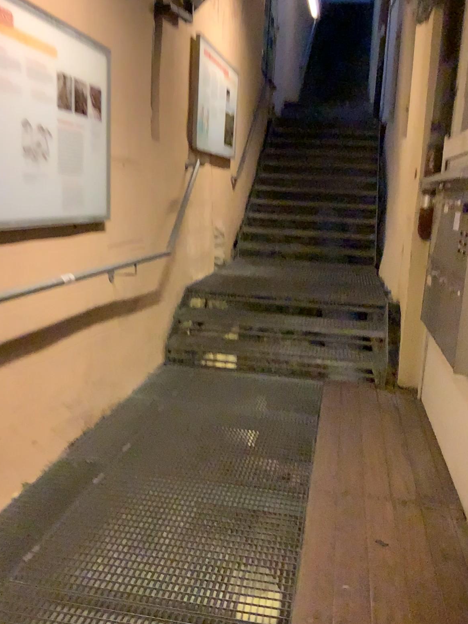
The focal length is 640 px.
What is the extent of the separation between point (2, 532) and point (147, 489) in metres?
0.65

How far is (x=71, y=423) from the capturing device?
3.25 meters

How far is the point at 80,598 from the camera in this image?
202cm

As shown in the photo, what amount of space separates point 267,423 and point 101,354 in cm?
103

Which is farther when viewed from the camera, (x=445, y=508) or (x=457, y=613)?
(x=445, y=508)

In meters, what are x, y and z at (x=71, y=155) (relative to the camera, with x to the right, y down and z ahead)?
(-0.78, -0.76, 3.09)

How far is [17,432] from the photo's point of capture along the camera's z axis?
2.70 m

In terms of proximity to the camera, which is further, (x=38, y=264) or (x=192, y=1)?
(x=192, y=1)

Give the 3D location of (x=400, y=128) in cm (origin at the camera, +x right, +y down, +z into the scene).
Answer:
(112, -124, 433)

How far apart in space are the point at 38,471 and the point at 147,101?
8.47ft

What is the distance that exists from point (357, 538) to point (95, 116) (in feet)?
7.98

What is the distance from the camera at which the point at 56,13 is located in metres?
2.89

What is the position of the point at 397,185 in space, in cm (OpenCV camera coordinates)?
(111, -86, 435)

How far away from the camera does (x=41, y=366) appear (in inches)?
115

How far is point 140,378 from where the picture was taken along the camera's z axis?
14.0ft

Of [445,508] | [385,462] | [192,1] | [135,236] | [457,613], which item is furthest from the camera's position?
[192,1]

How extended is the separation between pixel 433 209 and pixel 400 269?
20.8 inches

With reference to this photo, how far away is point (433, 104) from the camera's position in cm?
412

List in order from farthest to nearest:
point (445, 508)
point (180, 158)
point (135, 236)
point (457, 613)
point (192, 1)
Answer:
point (180, 158)
point (192, 1)
point (135, 236)
point (445, 508)
point (457, 613)

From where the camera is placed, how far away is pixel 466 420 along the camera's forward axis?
266 centimetres

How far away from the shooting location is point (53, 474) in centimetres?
286

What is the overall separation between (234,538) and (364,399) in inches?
77.7
